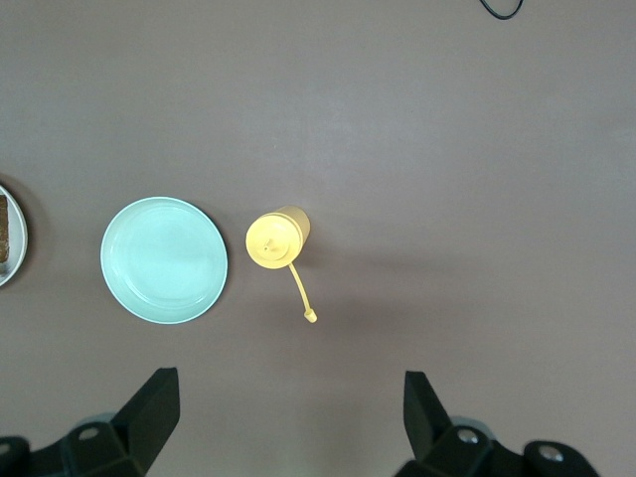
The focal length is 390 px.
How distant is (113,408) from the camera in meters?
0.649

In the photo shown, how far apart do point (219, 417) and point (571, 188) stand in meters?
0.666

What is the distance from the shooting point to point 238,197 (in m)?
0.593

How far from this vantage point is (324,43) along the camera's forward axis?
1.832 ft

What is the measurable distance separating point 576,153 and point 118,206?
2.303ft

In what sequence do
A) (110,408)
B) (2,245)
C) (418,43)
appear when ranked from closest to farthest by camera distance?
1. (418,43)
2. (2,245)
3. (110,408)

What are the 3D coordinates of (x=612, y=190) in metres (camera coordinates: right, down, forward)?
(0.434, -0.074, 0.566)

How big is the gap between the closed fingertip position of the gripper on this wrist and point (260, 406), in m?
0.527

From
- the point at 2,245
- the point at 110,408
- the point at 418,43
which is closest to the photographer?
the point at 418,43

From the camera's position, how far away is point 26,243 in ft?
1.990

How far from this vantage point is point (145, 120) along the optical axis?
1.917 feet

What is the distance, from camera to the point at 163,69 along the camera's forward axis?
1.881 ft

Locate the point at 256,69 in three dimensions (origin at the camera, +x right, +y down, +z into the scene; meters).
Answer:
(-0.094, -0.254, 0.567)

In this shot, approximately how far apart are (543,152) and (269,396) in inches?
22.43

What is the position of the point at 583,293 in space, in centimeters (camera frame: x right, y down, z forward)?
(40.6, 8.2, 58.7)

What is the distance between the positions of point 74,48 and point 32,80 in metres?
0.084

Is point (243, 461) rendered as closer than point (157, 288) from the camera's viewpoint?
No

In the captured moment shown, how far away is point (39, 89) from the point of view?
585mm

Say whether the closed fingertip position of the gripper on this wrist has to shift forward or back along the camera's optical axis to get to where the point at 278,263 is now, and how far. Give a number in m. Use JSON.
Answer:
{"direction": "forward", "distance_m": 0.264}

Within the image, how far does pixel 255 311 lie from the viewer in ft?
2.019

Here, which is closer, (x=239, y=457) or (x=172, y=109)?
(x=172, y=109)

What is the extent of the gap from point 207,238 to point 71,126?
275mm

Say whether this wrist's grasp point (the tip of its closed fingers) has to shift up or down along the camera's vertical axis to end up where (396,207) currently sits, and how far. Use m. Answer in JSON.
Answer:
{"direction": "up", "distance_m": 0.110}

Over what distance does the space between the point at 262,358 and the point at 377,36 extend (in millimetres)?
523

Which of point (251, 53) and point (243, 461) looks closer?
point (251, 53)

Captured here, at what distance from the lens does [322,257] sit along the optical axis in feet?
1.965

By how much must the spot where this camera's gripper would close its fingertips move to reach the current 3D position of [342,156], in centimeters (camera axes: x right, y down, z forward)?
(4.4, -18.5, 41.4)
